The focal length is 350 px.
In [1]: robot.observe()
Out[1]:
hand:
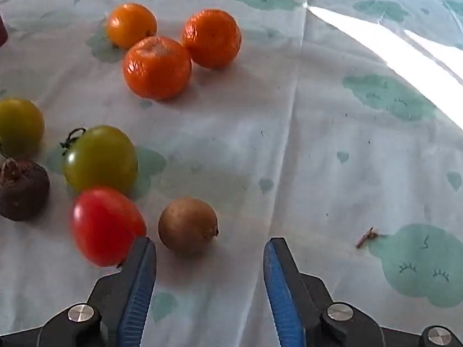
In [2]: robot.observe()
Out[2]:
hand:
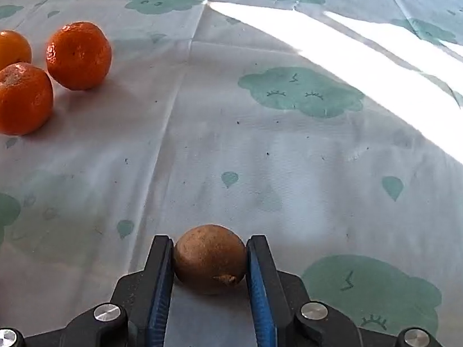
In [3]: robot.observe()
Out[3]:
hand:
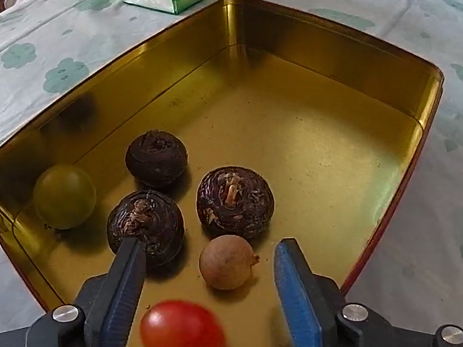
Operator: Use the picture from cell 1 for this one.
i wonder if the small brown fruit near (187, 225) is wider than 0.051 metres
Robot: no
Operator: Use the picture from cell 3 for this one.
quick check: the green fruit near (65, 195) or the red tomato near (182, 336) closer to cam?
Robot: The red tomato.
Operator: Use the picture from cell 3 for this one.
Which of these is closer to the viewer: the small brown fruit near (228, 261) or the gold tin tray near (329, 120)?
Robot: Going with the small brown fruit.
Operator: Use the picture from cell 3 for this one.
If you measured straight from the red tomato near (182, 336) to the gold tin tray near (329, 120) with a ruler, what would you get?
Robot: Approximately 0.17 metres.
